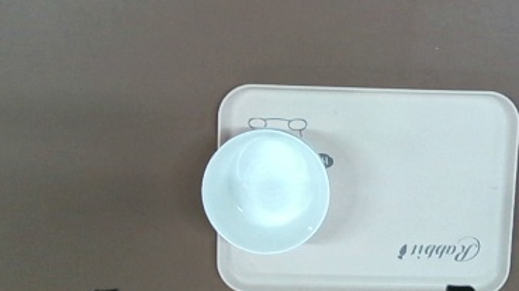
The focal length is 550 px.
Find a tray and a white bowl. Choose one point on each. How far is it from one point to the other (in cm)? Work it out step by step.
Tray: pixel (421, 162), depth ≈ 56.5 cm
White bowl: pixel (265, 187), depth ≈ 55.1 cm
Offset in the image plane ≈ 16.2 cm
Depth offset = 56.5 - 55.1 = 1.4 cm
Straight-line distance = sqrt(offset in the image plane^2 + depth offset^2) = sqrt(16.2^2 + 1.4^2) = 16.3 cm
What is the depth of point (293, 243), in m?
0.518
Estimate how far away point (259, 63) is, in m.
0.554
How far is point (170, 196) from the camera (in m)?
0.567
